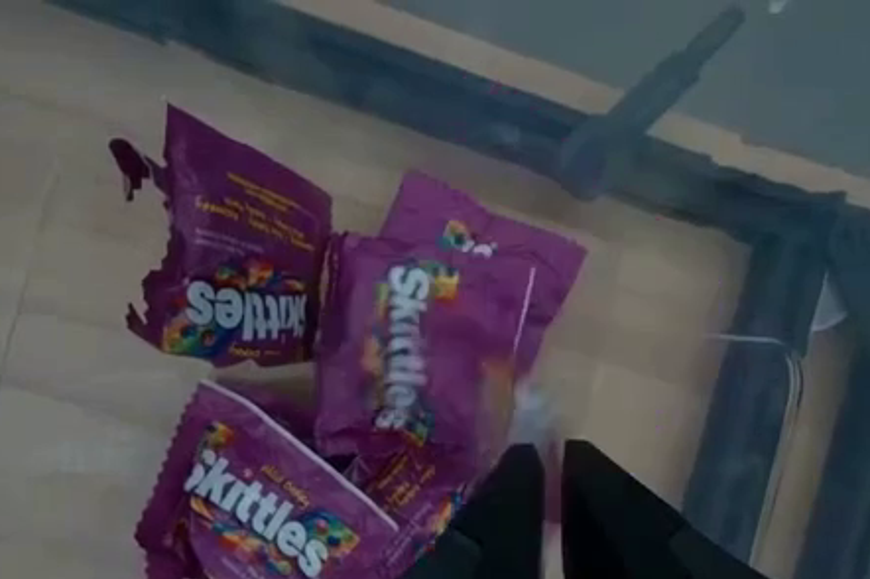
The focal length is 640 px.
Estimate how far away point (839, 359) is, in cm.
25.2
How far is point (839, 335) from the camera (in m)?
0.25
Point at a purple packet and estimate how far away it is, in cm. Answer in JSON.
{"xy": [262, 534], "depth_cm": 20.3}
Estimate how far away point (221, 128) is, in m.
0.23
